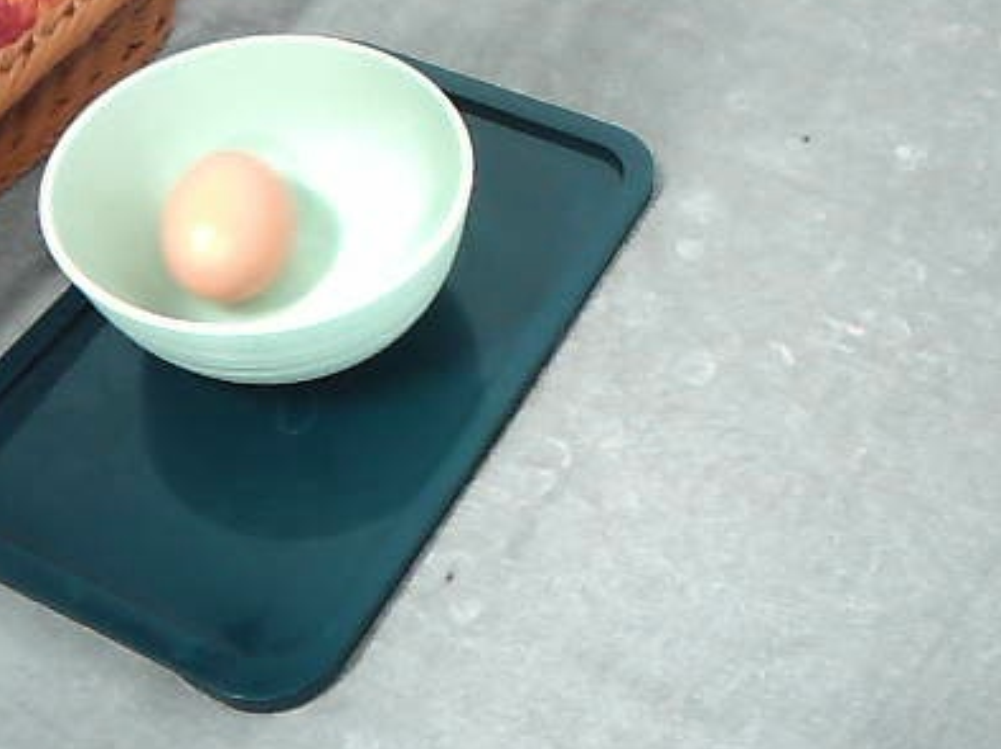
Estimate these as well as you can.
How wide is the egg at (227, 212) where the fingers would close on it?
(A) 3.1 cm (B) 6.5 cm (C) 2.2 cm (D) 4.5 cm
D
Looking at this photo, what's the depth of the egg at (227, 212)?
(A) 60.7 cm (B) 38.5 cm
B
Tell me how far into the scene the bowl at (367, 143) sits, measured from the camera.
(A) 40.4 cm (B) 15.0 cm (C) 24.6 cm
A
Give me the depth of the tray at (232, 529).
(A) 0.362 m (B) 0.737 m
A
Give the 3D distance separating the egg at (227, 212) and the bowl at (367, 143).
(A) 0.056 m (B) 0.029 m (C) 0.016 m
A
